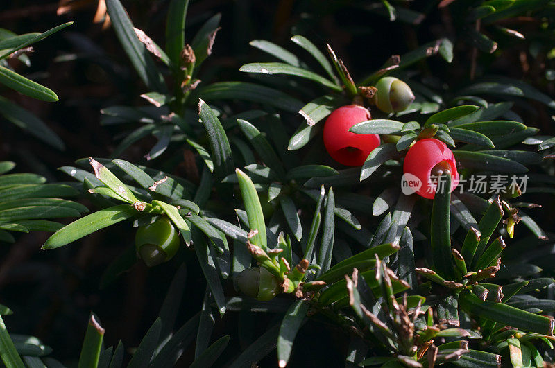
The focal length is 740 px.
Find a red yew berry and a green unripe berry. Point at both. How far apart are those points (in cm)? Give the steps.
Red yew berry: at (346, 138), depth: about 12.6 cm
Green unripe berry: at (157, 242), depth: about 12.2 cm
Offset across the image: about 3.6 cm
Depth offset = 12.6 - 12.2 = 0.4 cm
Total distance = sqrt(offset across the image^2 + depth offset^2) = sqrt(3.6^2 + 0.4^2) = 3.6 cm
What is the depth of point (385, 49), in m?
0.164
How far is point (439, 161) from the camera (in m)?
0.120
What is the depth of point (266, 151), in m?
0.131
